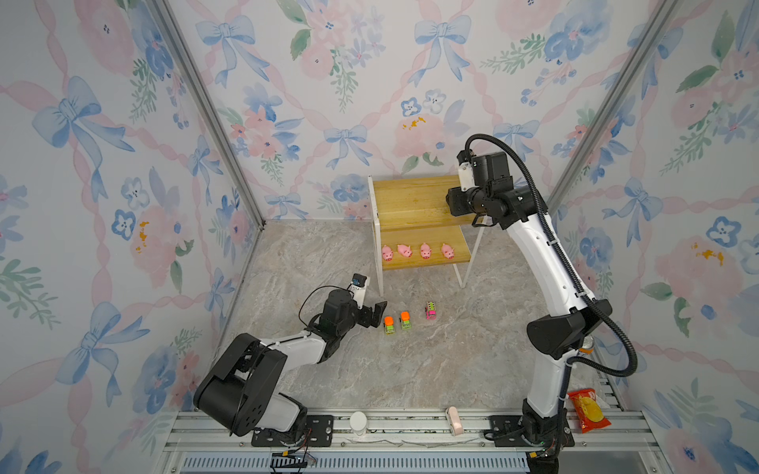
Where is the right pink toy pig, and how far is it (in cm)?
(447, 251), 89.7 cm
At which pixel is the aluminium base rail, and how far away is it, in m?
(586, 442), 0.740 m
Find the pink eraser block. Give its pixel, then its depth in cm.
(453, 412), 75.6 cm
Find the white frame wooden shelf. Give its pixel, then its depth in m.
(415, 228), 0.768 m
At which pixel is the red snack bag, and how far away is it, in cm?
(591, 416), 75.8 cm
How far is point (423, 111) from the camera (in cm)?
91.2
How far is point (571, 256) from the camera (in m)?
1.077
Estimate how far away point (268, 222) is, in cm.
123.1
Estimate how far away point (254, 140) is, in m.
0.981
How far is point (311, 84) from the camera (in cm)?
85.4
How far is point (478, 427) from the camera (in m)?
0.769
